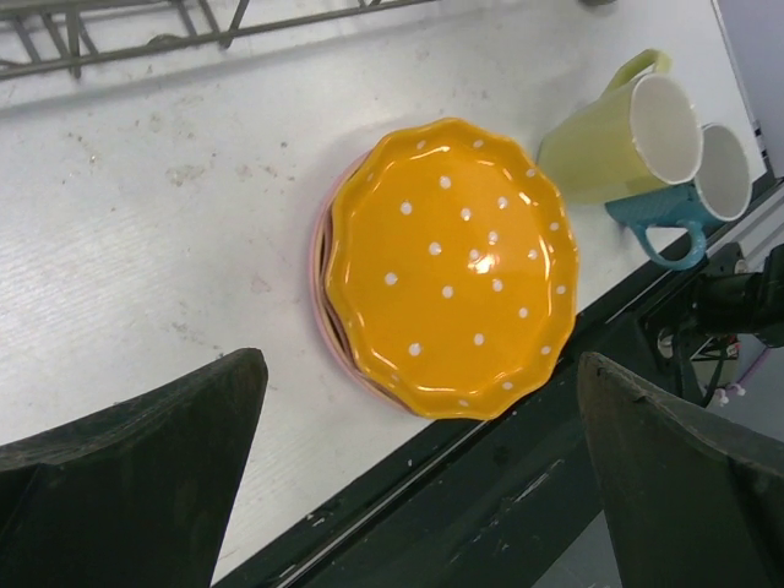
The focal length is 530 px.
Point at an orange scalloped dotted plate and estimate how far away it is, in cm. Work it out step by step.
Location: (453, 260)
Edges: (443, 416), (460, 120)
Size in the image = √((460 - 443)² + (416 - 120)²) = 296 px
Physical size ≈ 19.2 cm
Distance = focal length × physical size / size in the image = 530 × 19.2 / 296 = 34.4 cm
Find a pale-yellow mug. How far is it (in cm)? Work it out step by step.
Location: (619, 152)
Edges: (595, 100), (664, 186)
Size in the image = √((664 - 595)² + (186 - 100)²) = 110 px
Physical size ≈ 8.3 cm
Distance = focal length × physical size / size in the image = 530 × 8.3 / 110 = 40.0 cm
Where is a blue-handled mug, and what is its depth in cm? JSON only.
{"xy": [695, 205], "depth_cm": 42.2}
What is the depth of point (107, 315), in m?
0.29
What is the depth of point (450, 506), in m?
0.40
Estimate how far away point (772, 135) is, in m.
0.71
